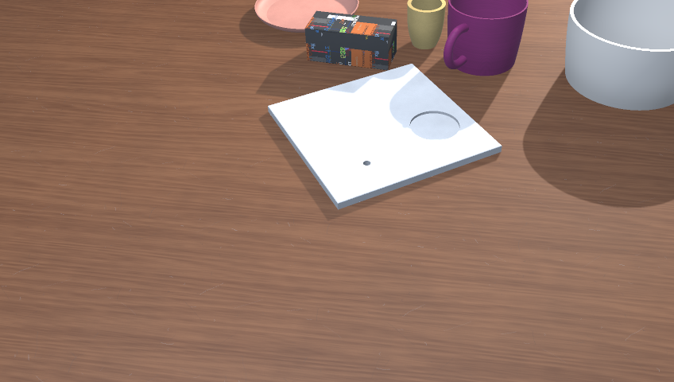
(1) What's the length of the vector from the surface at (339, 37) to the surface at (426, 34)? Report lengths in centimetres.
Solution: approximately 10.9 cm
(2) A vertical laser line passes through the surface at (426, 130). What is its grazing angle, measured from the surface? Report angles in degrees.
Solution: approximately 90°
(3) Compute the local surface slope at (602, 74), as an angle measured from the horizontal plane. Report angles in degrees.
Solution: approximately 84°
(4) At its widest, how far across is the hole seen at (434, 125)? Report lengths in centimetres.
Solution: approximately 5.3 cm
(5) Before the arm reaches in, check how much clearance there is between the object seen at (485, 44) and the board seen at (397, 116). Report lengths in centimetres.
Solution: approximately 2.4 cm
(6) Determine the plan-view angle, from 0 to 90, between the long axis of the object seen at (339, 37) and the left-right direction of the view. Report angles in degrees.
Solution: approximately 17°
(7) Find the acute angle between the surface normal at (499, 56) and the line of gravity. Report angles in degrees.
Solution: approximately 85°
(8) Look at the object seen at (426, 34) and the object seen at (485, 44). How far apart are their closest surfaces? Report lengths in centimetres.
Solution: approximately 0.9 cm
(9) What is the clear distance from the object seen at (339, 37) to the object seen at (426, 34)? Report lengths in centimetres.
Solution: approximately 1.9 cm
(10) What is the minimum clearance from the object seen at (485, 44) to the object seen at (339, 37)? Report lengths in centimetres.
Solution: approximately 6.0 cm
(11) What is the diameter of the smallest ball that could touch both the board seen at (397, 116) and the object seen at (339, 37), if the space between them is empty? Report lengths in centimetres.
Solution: approximately 1.0 cm
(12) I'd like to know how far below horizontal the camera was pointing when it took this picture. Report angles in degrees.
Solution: approximately 41°
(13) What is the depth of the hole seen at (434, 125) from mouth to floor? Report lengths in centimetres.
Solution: approximately 0.3 cm
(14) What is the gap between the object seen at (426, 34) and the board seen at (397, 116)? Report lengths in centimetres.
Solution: approximately 4.4 cm
